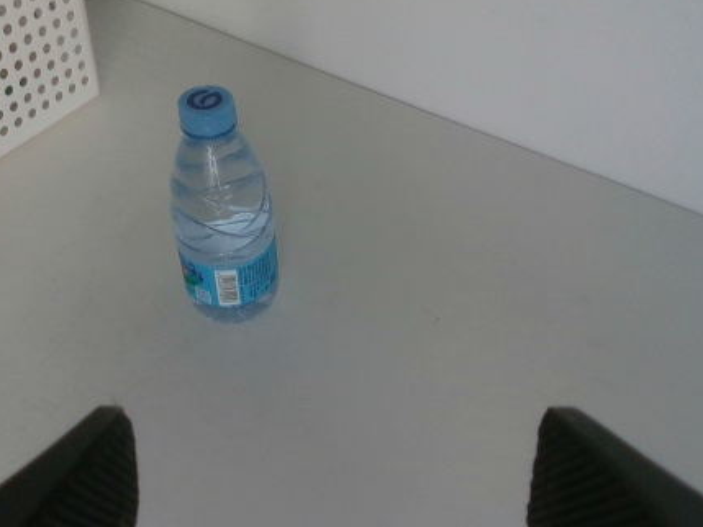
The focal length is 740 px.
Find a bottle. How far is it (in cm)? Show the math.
Position in the image: (220, 187)
Endpoints: (173, 209), (269, 198)
Size in the image = sqrt((269 - 173)^2 + (209 - 198)^2) = 97 px
Physical size ≈ 5.9 cm
Depth = focal length * physical size / size in the image = 740 * 5.9 / 97 = 45.0 cm
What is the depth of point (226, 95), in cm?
41.1
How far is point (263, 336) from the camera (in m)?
0.513
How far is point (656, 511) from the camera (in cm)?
8.4
